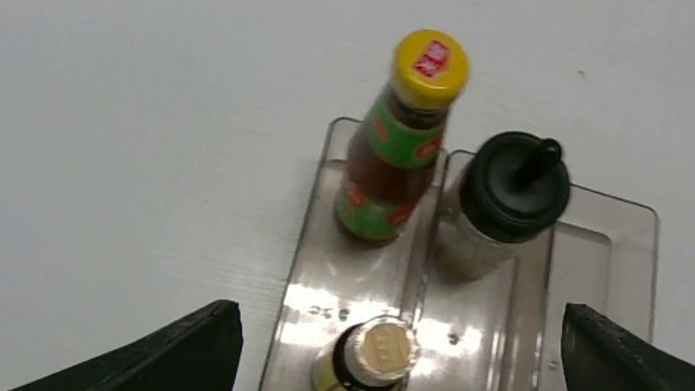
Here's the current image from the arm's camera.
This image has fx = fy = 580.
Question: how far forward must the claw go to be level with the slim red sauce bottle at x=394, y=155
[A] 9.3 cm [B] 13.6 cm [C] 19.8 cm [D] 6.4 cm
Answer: [B] 13.6 cm

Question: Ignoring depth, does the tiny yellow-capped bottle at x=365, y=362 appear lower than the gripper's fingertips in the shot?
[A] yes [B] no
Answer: [A] yes

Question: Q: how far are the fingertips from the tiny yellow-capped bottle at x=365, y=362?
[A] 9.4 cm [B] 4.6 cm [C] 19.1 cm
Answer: [A] 9.4 cm

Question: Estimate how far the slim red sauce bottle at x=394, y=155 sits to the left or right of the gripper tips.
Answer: left: 0.8 cm

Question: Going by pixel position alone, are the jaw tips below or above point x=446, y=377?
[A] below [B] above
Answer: [B] above

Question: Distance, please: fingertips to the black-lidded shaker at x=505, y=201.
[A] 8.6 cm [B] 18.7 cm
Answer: [B] 18.7 cm

